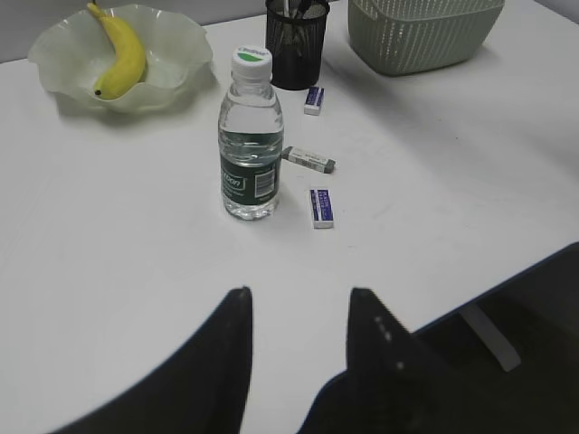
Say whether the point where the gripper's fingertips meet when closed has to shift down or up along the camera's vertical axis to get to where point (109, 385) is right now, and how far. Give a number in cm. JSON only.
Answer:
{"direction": "down", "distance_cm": 10.2}

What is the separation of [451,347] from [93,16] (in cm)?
105.4

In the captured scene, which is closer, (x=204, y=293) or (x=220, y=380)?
(x=220, y=380)

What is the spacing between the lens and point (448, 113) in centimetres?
59.2

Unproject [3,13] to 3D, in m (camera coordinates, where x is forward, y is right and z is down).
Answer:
(0.562, -0.360, -0.236)

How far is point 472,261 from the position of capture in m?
0.43

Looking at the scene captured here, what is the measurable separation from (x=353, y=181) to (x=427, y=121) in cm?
15.8

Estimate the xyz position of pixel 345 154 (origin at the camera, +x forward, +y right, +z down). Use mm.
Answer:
(525, 65, -55)

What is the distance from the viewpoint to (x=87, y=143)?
1.663ft

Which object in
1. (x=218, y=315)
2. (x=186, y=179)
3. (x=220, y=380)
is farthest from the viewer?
(x=186, y=179)

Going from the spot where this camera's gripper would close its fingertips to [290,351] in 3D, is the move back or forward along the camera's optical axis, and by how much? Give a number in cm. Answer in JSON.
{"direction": "forward", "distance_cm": 24.2}

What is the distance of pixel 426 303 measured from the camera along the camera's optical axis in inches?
15.72

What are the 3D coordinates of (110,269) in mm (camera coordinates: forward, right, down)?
(399, -160, 62)

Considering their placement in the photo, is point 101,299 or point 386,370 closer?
point 386,370

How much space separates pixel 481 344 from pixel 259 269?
3.087ft

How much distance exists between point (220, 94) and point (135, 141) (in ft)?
0.44

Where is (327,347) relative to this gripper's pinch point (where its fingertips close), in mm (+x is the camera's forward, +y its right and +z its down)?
(245, 29, 85)

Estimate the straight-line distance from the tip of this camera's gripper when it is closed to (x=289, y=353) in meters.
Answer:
0.26

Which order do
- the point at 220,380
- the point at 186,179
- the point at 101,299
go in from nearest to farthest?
1. the point at 220,380
2. the point at 101,299
3. the point at 186,179

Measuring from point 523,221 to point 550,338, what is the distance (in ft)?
2.86

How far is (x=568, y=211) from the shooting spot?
48.7 centimetres

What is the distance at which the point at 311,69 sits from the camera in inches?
23.32

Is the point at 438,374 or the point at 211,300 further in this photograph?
the point at 211,300

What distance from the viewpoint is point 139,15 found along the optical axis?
620 millimetres

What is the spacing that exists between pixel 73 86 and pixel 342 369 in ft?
1.38

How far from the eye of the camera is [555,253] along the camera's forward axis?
446 mm

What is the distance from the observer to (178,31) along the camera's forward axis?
61.1 centimetres
